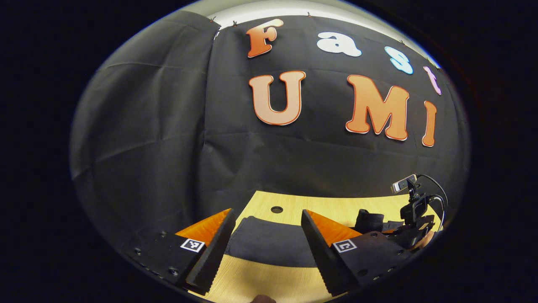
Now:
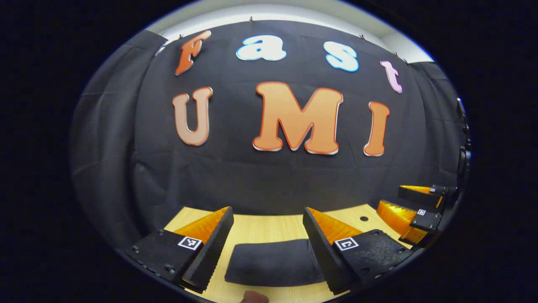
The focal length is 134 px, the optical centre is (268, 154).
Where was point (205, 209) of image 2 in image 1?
[280, 192]
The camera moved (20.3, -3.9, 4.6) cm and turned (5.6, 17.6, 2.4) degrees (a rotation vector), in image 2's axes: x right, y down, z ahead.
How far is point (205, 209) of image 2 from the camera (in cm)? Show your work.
Match in image 1: (280, 192)
Lens distortion: too large to triangulate
Depth ≈ 59.2 cm
